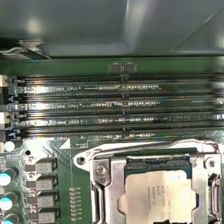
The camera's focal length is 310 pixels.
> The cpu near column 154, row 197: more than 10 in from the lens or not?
no
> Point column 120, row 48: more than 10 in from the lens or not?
no
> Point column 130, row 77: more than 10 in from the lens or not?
no
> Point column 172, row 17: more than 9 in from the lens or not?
no
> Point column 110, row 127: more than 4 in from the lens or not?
yes
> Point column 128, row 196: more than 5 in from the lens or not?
yes
